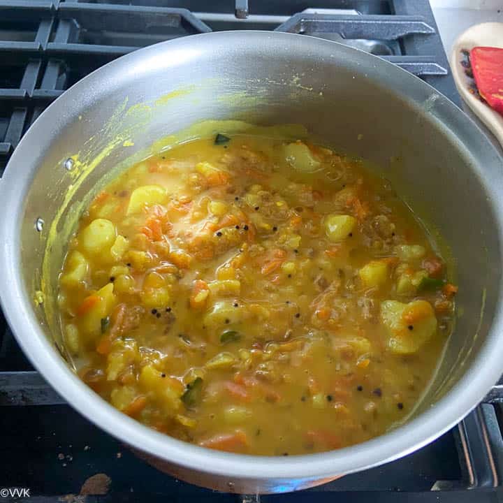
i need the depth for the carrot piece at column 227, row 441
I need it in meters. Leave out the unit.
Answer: 0.37
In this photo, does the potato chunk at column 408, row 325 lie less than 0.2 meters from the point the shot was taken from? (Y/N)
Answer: N
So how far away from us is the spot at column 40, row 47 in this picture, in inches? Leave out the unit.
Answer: 18
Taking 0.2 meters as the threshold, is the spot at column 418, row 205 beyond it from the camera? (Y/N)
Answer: Y
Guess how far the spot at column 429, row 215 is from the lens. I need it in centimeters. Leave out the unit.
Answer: 45
